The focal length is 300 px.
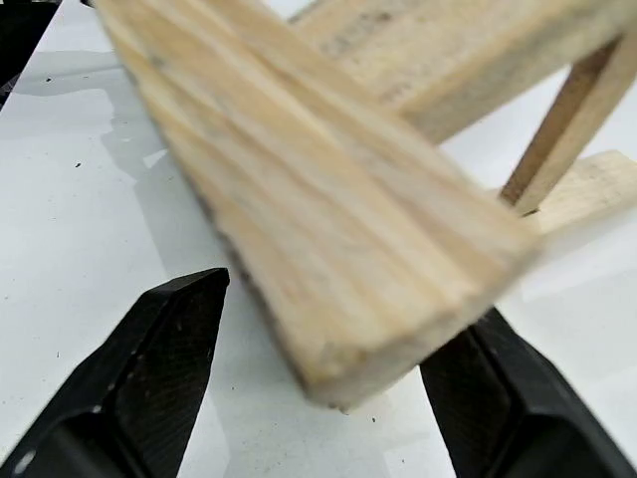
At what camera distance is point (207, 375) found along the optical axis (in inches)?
3.37

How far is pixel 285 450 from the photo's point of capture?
0.384 feet

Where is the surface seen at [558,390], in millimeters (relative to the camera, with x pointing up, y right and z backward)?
(-24, 45, -55)

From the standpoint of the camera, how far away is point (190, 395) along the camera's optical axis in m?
0.075

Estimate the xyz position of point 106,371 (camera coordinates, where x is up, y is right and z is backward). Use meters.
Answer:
(-0.021, -0.038, -0.055)

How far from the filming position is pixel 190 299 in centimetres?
7.4

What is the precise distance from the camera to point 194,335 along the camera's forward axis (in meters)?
0.077

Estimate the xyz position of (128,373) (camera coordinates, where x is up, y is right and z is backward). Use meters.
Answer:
(-0.021, -0.034, -0.055)

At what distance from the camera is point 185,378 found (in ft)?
0.235

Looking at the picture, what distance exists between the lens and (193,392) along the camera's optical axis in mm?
76

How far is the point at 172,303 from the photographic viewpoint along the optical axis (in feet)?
0.223

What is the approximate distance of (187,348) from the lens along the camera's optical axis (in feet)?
0.240
